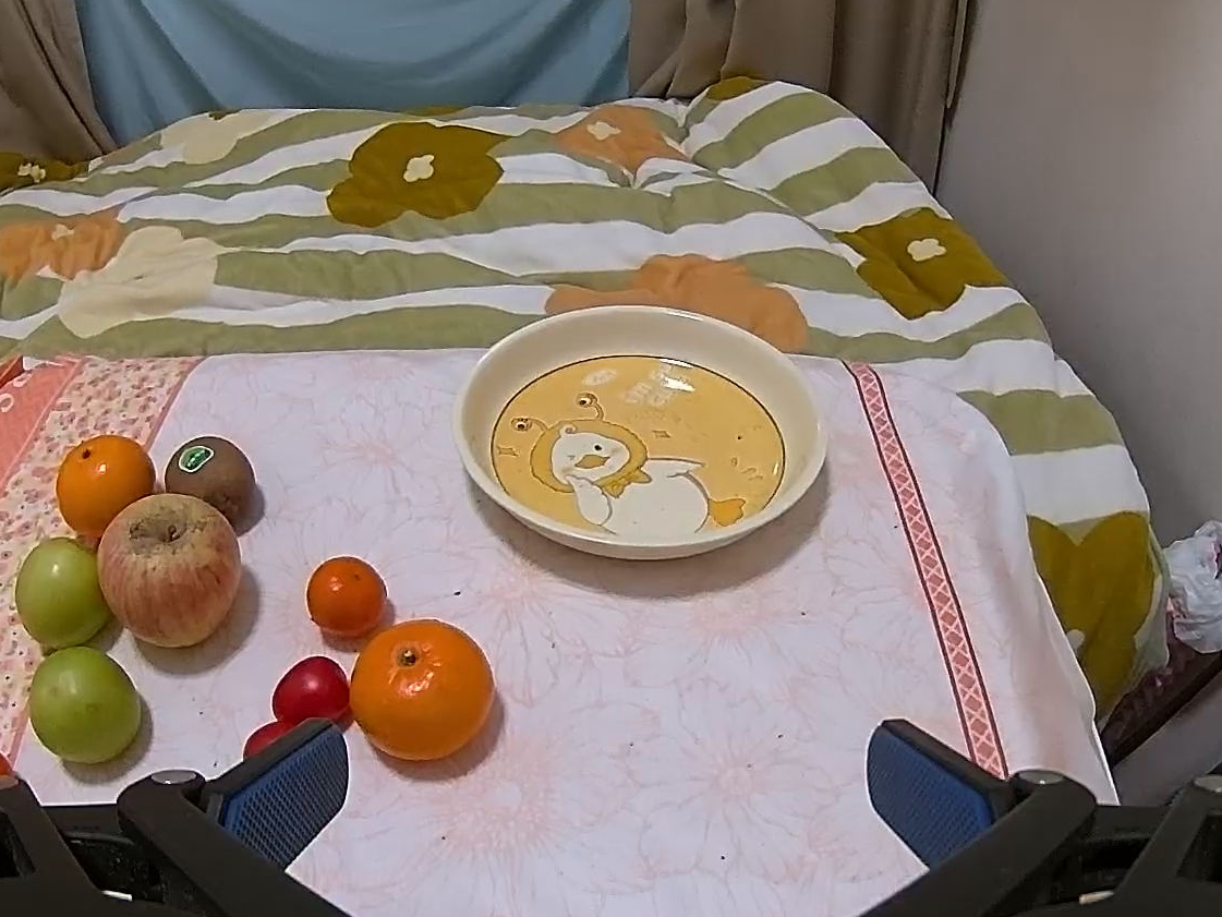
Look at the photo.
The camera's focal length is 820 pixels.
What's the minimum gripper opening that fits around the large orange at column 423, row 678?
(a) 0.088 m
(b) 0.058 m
(b) 0.058 m

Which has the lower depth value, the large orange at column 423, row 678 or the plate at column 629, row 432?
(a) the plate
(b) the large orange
(b) the large orange

